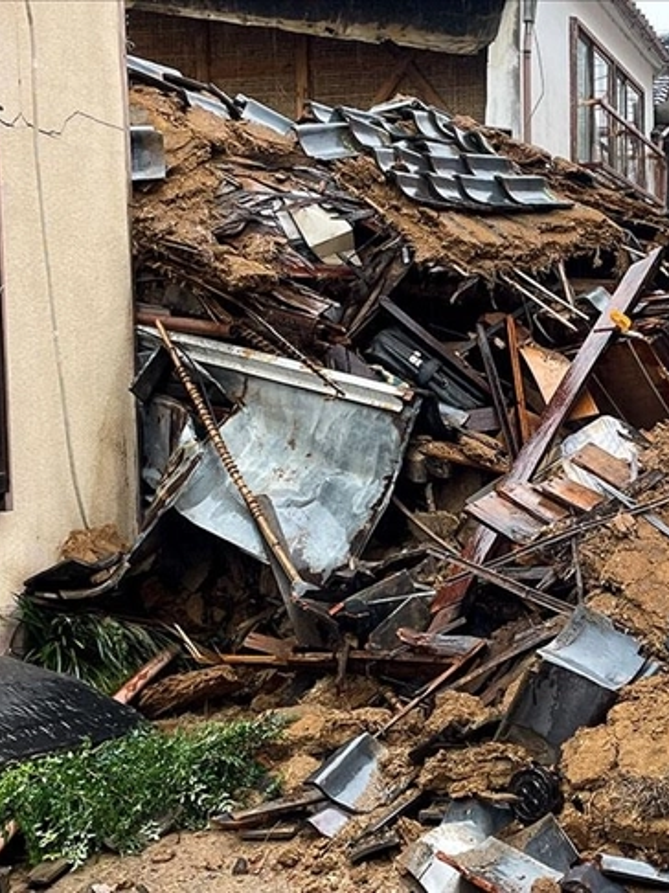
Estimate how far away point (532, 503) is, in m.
5.84
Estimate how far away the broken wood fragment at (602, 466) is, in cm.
617.2
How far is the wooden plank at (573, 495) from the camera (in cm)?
583.2
